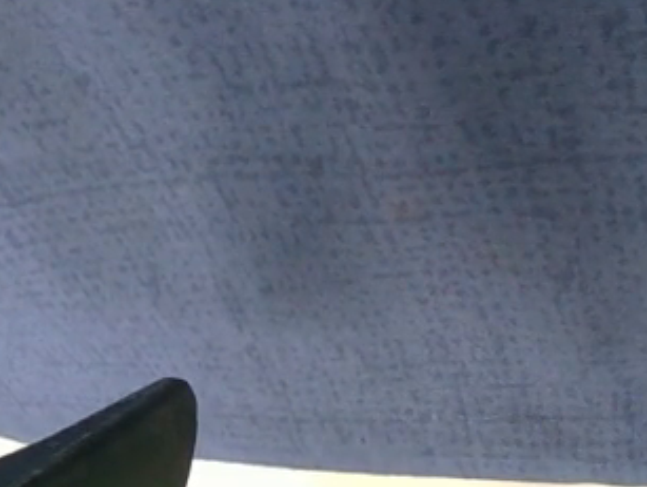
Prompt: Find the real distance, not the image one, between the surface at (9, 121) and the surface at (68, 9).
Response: ~1.2 inches

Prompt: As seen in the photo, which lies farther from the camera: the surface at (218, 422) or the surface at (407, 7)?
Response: The surface at (218, 422), by depth.

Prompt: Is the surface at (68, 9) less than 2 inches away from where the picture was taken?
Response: no

